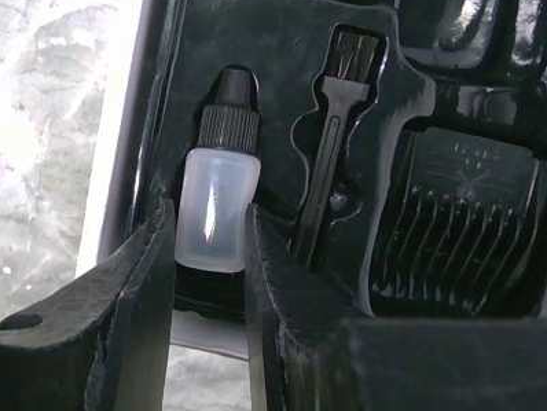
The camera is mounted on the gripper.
<question>Order the spot at [370, 114] and the spot at [301, 281] by distance to the camera: which is closest? Format: JSON</question>
<answer>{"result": "spot at [301, 281]"}</answer>
<question>How far does the spot at [322, 77] lie from the point of view of this shot in inches? Format: JSON</question>
<answer>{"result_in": 5.8}</answer>
<question>Distance from camera to the spot at [51, 153] minus distance to the spot at [268, 154]: what is it in inches? Format: JSON</question>
<answer>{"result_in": 2.0}</answer>
<question>Let me know the depth of the spot at [256, 72]. Answer in inches. Format: JSON</question>
<answer>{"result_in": 5.8}</answer>
<question>Range to the spot at [268, 28] in inches? Format: JSON</question>
<answer>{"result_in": 5.7}</answer>
